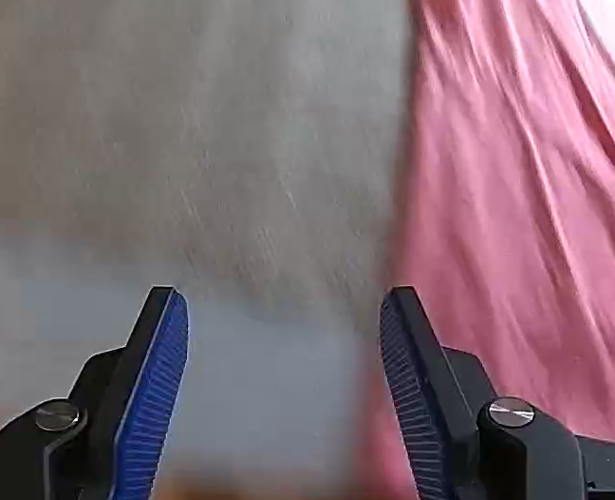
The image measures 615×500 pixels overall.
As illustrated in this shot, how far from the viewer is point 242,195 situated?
23.1cm

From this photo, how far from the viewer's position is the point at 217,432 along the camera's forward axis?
0.200 metres

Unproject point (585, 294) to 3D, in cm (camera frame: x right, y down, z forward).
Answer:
(13.4, 2.6, 26.2)

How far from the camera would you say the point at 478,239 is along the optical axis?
0.252m

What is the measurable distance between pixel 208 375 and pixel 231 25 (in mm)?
156

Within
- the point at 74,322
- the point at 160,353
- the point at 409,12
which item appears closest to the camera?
the point at 160,353

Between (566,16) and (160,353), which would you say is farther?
(566,16)

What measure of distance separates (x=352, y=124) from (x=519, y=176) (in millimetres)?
88

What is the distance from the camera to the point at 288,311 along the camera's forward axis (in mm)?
222

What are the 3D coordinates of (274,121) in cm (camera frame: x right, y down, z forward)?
(-1.4, -5.5, 24.6)

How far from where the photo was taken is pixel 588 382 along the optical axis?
24.6cm

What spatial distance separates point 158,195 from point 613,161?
24.8 centimetres

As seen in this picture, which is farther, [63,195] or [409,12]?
[409,12]

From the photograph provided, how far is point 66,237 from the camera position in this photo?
0.201 m

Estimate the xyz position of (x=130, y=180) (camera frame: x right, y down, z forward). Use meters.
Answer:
(-0.068, -0.026, 0.217)

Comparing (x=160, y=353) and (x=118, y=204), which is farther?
(x=118, y=204)

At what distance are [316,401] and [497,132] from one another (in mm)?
158

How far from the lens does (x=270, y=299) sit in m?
0.222

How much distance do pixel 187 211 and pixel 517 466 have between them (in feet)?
0.567

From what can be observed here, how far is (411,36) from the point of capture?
28.0 centimetres

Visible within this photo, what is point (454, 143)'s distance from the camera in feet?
0.859

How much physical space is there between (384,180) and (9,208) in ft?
0.501

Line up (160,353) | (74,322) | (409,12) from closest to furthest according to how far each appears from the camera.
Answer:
(160,353), (74,322), (409,12)
